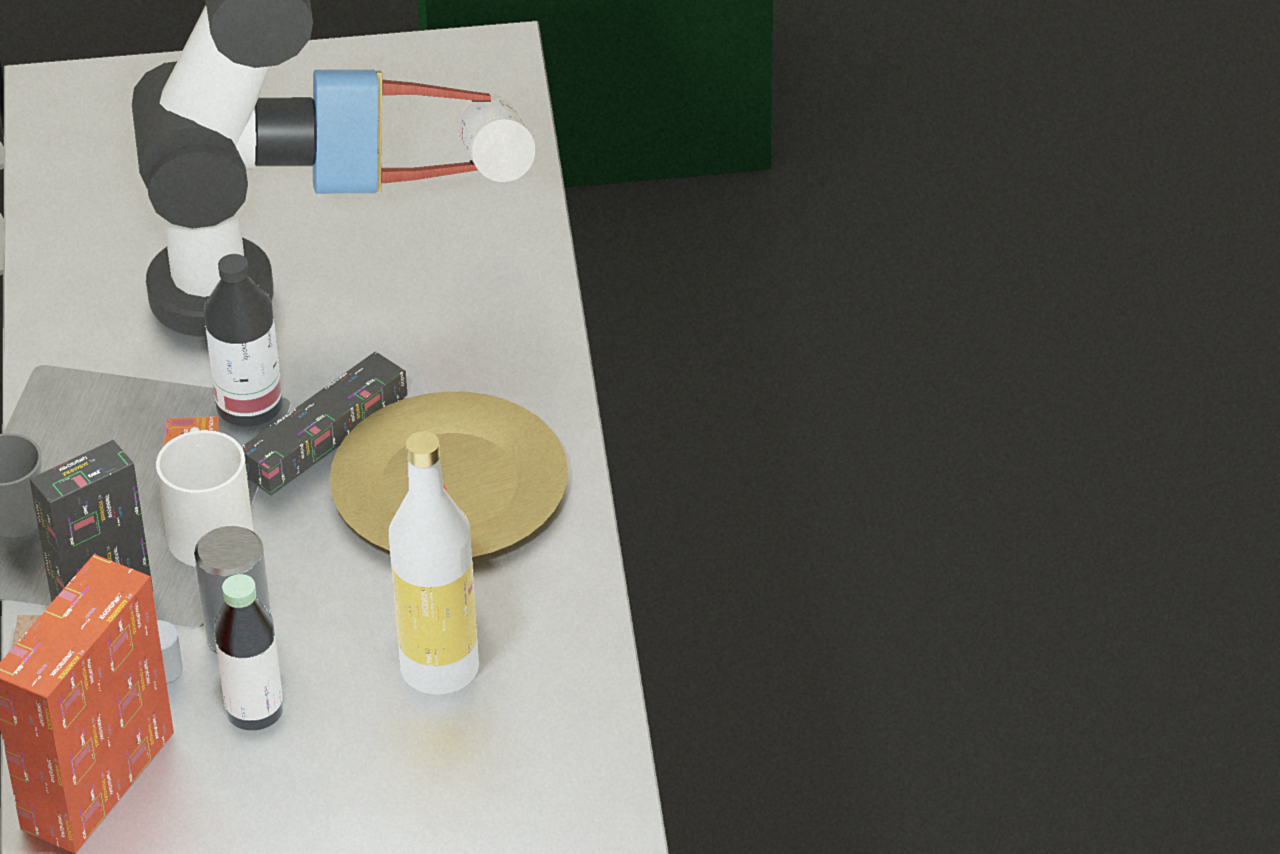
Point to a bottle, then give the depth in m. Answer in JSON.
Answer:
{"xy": [247, 657], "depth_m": 3.567}

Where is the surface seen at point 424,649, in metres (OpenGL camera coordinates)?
(-0.204, -0.211, -3.625)

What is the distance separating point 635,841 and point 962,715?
4.322ft

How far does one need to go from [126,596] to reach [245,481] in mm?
317

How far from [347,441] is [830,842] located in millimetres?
1037

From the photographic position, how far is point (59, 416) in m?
3.948

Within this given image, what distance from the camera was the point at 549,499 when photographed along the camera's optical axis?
12.583 ft

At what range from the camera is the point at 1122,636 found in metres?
4.878

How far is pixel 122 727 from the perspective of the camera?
3535 millimetres

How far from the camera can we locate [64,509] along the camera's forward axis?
142.63 inches

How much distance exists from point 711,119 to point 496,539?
1770 mm

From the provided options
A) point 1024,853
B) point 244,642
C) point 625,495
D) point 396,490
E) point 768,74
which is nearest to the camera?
point 244,642

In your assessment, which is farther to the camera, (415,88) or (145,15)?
(145,15)

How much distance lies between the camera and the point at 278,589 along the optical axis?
3.770 metres

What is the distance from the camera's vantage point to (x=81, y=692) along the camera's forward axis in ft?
11.279

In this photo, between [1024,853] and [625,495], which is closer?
[1024,853]

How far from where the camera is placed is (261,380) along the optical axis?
3895 mm

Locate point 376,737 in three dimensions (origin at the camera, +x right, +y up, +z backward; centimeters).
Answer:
(-25.0, -29.5, -363.0)
